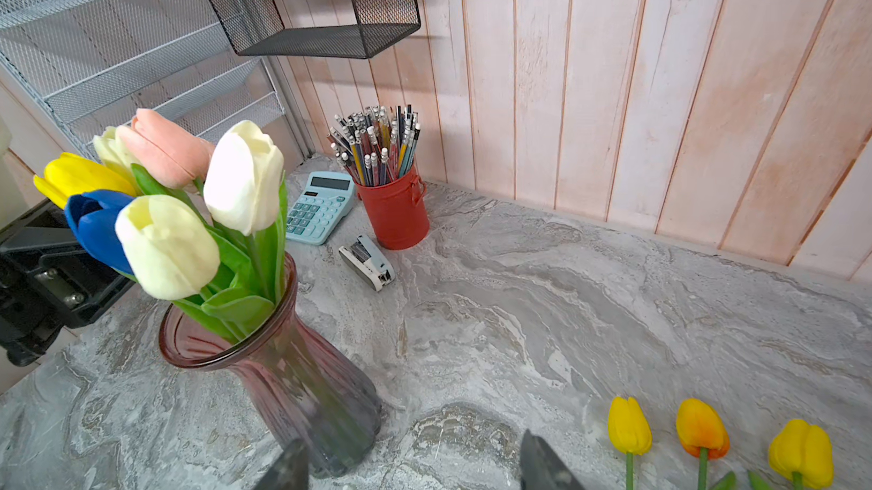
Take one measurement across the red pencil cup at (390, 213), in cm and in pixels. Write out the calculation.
Actual span ≈ 8.6 cm
Edges: (370, 221), (423, 201)
Span in the image = √((423 - 370)² + (221 - 201)²) = 57 px
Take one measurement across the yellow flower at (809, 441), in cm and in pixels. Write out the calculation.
Actual span ≈ 3.8 cm
Edges: (797, 472), (816, 425)
Span in the image = √((816 - 797)² + (472 - 425)²) = 51 px
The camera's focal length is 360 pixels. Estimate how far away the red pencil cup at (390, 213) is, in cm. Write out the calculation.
Depth = focal length · actual span / span in the image = 360 · 8.6 / 57 = 54.3 cm
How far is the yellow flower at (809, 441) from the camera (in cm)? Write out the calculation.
Depth = focal length · actual span / span in the image = 360 · 3.8 / 51 = 26.8 cm
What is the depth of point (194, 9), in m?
0.67
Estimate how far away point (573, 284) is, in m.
0.46
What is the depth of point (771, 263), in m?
0.41
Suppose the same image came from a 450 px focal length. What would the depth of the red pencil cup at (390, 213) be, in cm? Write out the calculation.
Depth = focal length · actual span / span in the image = 450 · 8.6 / 57 = 67.9 cm
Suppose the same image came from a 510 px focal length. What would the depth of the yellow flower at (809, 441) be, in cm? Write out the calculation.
Depth = focal length · actual span / span in the image = 510 · 3.8 / 51 = 38.0 cm
